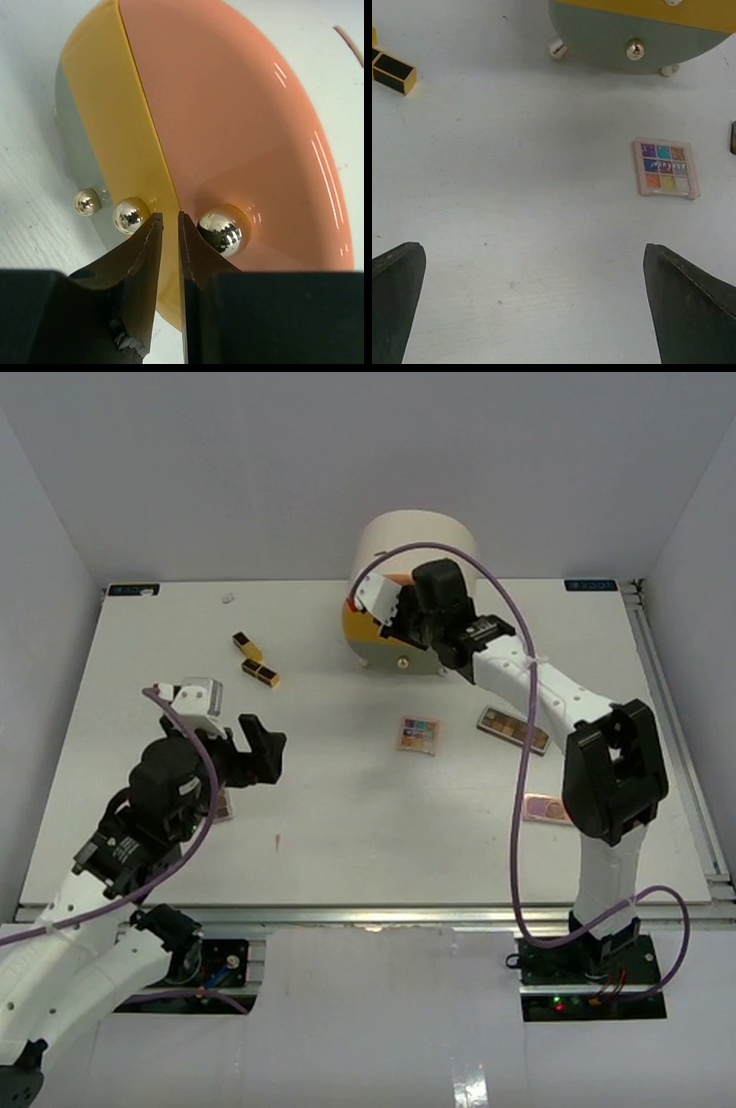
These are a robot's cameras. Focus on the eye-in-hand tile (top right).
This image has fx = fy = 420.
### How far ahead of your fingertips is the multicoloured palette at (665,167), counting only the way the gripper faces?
~256 millimeters.

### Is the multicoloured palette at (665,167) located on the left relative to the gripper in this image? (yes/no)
No.

